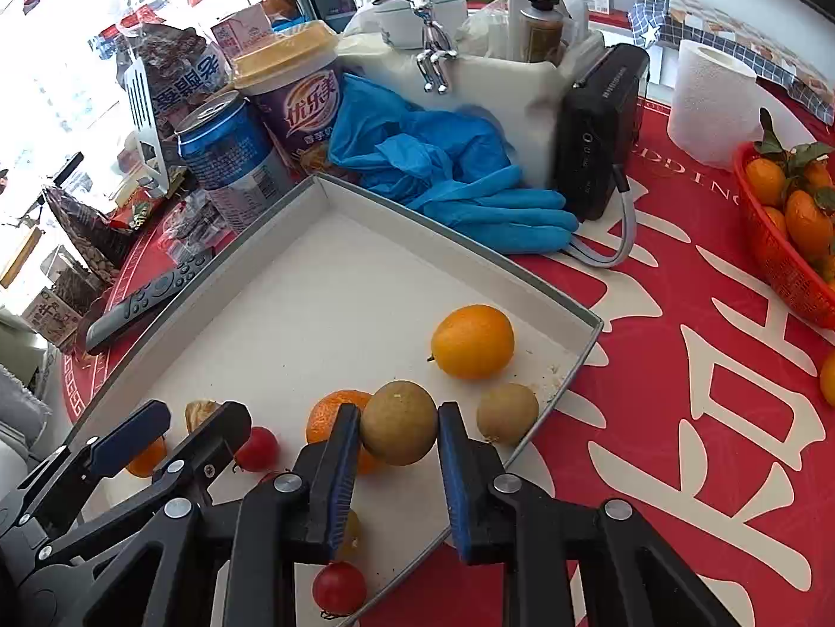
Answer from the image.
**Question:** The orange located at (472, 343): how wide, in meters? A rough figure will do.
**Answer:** approximately 0.04 meters

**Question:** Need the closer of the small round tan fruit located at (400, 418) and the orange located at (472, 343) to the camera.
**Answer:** the small round tan fruit

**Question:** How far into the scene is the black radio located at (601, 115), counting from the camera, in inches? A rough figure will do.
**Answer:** approximately 6 inches

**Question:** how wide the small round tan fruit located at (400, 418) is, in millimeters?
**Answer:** approximately 24 millimeters

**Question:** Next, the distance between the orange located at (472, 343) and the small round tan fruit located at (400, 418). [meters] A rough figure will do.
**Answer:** approximately 0.06 meters

